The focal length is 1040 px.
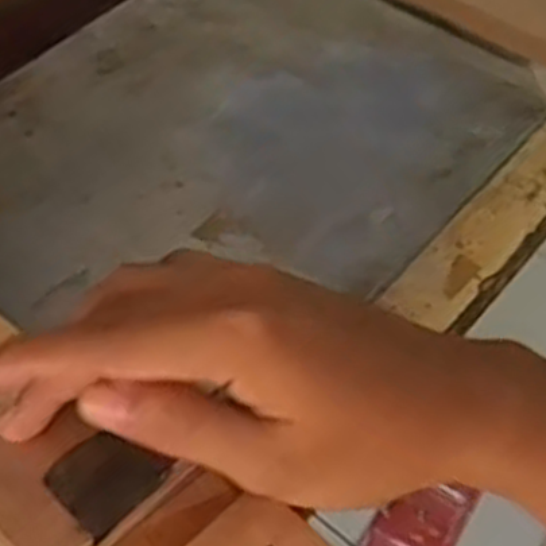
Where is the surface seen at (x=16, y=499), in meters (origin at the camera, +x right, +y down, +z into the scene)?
(-0.088, 0.078, 0.357)

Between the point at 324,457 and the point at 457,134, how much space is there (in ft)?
0.850

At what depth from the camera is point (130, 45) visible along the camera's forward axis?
57.8 centimetres

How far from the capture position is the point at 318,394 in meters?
0.324

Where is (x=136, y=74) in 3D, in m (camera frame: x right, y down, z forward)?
(-0.075, -0.109, 0.562)

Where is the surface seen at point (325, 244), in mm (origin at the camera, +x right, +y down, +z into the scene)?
(25, -14, 488)

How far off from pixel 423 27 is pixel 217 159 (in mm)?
168

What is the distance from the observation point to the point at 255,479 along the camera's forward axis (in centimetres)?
32.7

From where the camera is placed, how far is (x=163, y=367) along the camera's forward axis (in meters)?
0.327

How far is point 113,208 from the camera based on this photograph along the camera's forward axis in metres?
0.493

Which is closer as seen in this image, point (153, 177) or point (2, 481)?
point (2, 481)

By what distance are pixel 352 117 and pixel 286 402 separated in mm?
247

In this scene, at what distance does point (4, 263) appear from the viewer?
47.4cm

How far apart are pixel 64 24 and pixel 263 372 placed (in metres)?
0.244

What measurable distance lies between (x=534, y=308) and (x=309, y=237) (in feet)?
4.327

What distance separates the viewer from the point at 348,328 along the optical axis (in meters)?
0.341

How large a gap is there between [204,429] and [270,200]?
198mm

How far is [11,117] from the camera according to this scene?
0.536 meters

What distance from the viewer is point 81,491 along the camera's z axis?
36.2 centimetres

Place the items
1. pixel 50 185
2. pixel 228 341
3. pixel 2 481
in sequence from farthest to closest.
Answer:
pixel 50 185
pixel 2 481
pixel 228 341

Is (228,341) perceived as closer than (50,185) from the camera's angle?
Yes

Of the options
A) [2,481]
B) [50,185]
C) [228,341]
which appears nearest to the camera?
[228,341]

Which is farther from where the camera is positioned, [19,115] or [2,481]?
[19,115]
